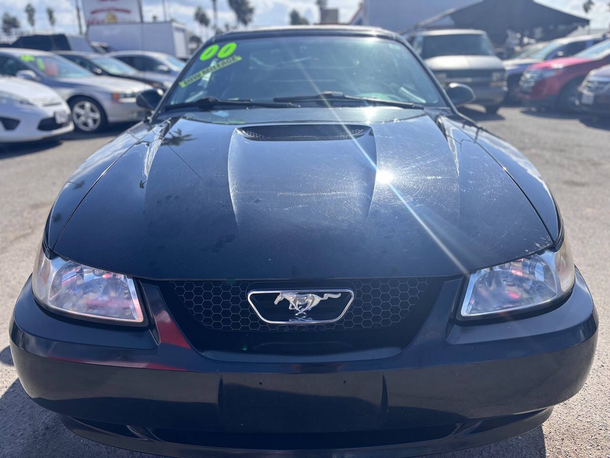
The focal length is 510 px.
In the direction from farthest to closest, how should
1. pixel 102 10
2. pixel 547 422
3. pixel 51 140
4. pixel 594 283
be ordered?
pixel 102 10 > pixel 51 140 > pixel 594 283 > pixel 547 422

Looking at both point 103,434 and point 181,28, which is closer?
point 103,434

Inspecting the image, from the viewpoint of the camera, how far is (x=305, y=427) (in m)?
1.39

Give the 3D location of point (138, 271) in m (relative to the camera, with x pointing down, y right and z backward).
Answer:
(0.12, -0.47, -1.45)

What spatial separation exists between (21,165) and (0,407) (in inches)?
208

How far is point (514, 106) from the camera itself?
12531mm

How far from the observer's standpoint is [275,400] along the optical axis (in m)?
1.37

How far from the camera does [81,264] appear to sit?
1526 mm

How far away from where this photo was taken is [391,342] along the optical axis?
4.62ft

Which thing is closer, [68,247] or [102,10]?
[68,247]

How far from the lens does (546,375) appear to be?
142cm

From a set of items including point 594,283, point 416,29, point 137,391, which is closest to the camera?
point 137,391

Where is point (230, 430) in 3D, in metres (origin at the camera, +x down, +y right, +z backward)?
(0.55, -0.20, -1.41)

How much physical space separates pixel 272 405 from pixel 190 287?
1.29 ft

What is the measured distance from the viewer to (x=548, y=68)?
1073 centimetres

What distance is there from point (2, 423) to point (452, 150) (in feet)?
6.78

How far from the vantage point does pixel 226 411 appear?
138 centimetres

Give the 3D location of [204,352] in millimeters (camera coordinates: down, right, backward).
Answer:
(336, -273, -1396)

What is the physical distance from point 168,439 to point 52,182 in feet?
16.1

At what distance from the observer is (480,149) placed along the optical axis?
210 centimetres

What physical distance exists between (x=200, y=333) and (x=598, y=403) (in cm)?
166

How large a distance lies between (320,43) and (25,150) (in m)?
6.27

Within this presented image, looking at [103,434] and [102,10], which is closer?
[103,434]
